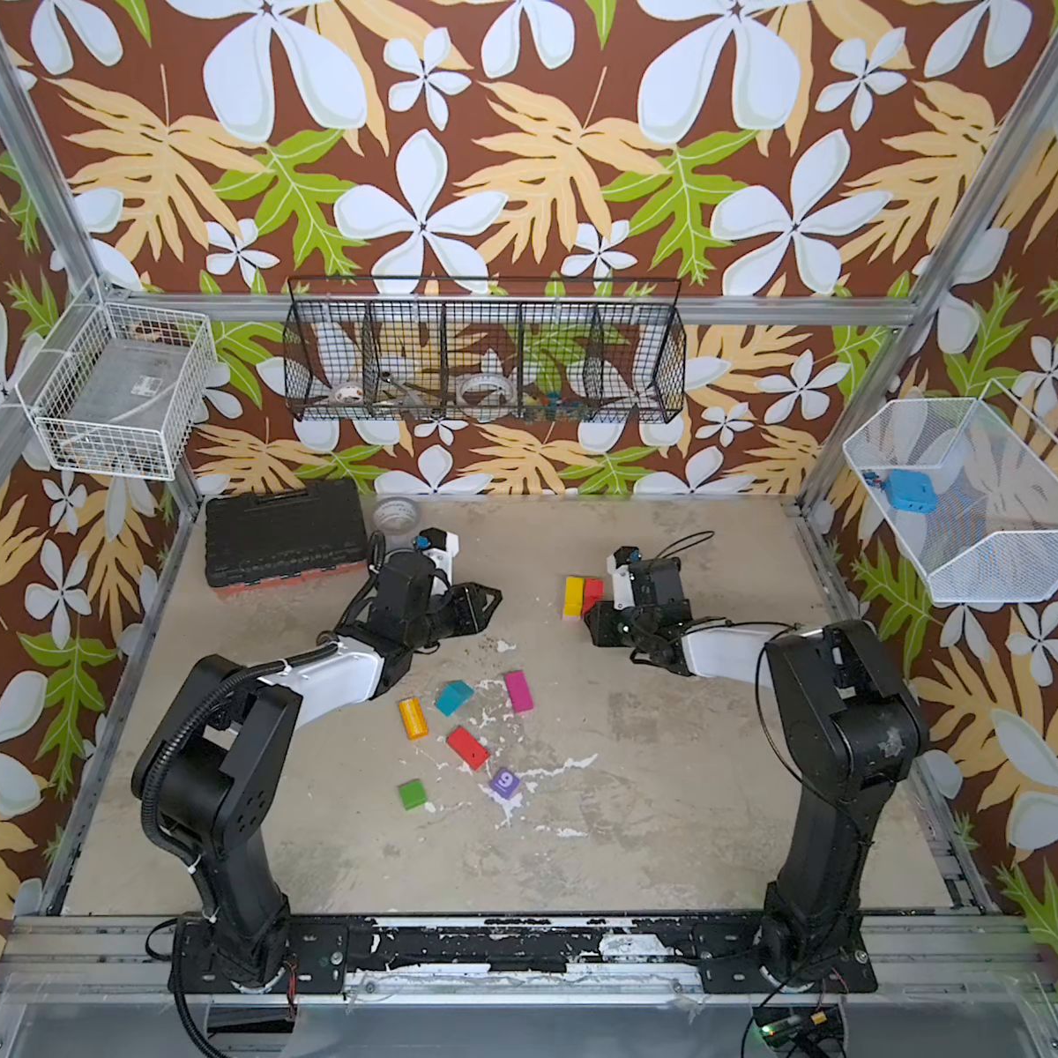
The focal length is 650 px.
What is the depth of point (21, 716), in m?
0.803
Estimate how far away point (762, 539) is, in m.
1.200
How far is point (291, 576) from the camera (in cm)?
106.9
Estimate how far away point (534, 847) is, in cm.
83.7
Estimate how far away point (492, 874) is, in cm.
82.1
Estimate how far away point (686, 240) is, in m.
0.889
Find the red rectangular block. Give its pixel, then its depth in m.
(461, 739), 0.938 m
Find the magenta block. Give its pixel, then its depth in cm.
(515, 681), 99.2 cm
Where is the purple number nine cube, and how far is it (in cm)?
(505, 782), 87.6 cm
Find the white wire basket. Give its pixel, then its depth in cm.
(121, 386), 87.5 cm
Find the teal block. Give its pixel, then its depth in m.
(452, 695), 0.951 m
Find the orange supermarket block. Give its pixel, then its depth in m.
(413, 713), 0.946 m
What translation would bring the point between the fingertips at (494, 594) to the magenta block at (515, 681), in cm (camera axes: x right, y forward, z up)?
3.5, 6.8, -13.6
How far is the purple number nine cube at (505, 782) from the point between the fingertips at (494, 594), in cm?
25.7
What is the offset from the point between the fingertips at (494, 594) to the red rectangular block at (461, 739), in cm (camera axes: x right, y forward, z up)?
-4.7, 1.4, -21.1
